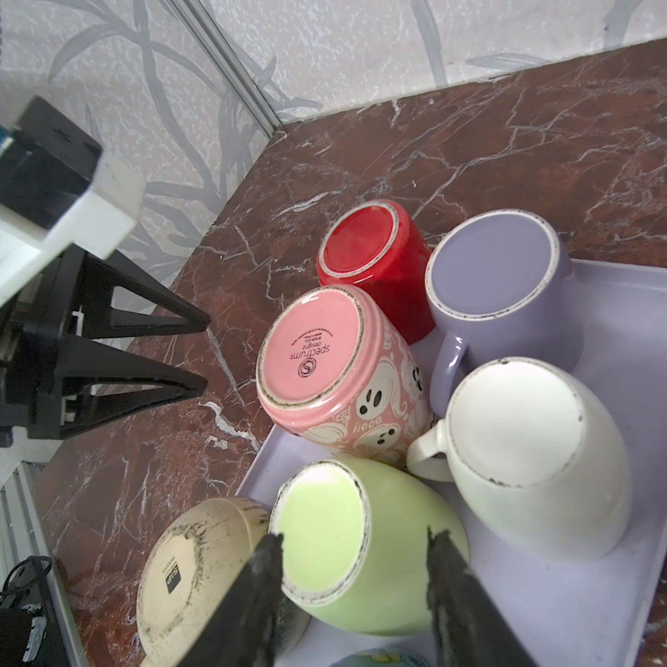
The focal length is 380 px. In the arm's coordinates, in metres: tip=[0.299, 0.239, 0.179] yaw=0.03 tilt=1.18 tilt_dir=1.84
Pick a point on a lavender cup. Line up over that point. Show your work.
Lavender cup: at (502, 285)
Going straight down, the gripper lands at: (499, 598)
Error right in the picture ≈ 0.054 m
Error up in the picture ≈ 0.125 m
Picture right, in the arm's axes = (cos(yaw), sin(yaw)) = (cos(0.03), sin(0.03)) = (1.000, 0.030)
Picture up, in the arm's axes = (-sin(yaw), cos(yaw)) = (-0.030, 1.000)
Move = error right · picture right + error up · picture up = 0.054 · (1.000, 0.030) + 0.125 · (-0.030, 1.000) = (0.050, 0.127) m
New position = tip + move = (0.299, 0.239) + (0.050, 0.127) = (0.349, 0.366) m
Length of the move = √(0.050² + 0.127²) = 0.136 m
Lined up before the move (within 0.02 m)? 0.136 ≥ 0.02, so no
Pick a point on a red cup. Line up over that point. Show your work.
Red cup: at (372, 251)
Going straight down, the gripper lands at: (499, 598)
Error right in the picture ≈ -0.021 m
Error up in the picture ≈ 0.194 m
Picture right, in the arm's axes = (cos(yaw), sin(yaw)) = (cos(0.03), sin(0.03)) = (1.000, 0.030)
Picture up, in the arm's axes = (-sin(yaw), cos(yaw)) = (-0.030, 1.000)
Move = error right · picture right + error up · picture up = -0.021 · (1.000, 0.030) + 0.194 · (-0.030, 1.000) = (-0.027, 0.193) m
New position = tip + move = (0.299, 0.239) + (-0.027, 0.193) = (0.272, 0.432) m
Length of the move = √((-0.027)² + 0.193²) = 0.195 m
Lined up before the move (within 0.02 m)? 0.195 ≥ 0.02, so no
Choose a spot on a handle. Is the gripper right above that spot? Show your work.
Handle: at (454, 346)
Going straight down, the gripper lands at: (499, 598)
Error right in the picture ≈ 0.018 m (measured in the arm's xy plane; from this camera angle, the point appears left of the landing spot)
Error up in the picture ≈ 0.111 m
Picture right, in the arm's axes = (cos(yaw), sin(yaw)) = (cos(0.03), sin(0.03)) = (1.000, 0.030)
Picture up, in the arm's axes = (-sin(yaw), cos(yaw)) = (-0.030, 1.000)
Move = error right · picture right + error up · picture up = 0.018 · (1.000, 0.030) + 0.111 · (-0.030, 1.000) = (0.015, 0.112) m
New position = tip + move = (0.299, 0.239) + (0.015, 0.112) = (0.314, 0.351) m
Length of the move = √(0.015² + 0.112²) = 0.113 m
Lined up (within 0.02 m)? 0.113 ≥ 0.02, so no
